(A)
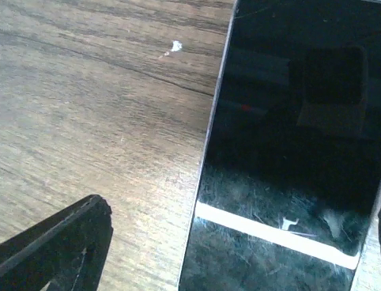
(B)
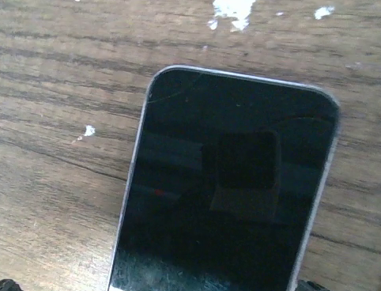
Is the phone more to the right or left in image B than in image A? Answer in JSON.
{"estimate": "left"}
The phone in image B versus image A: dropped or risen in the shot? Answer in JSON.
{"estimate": "dropped"}
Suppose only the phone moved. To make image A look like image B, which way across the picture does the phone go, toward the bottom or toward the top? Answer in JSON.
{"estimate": "toward the bottom"}
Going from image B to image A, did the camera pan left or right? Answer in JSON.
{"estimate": "left"}
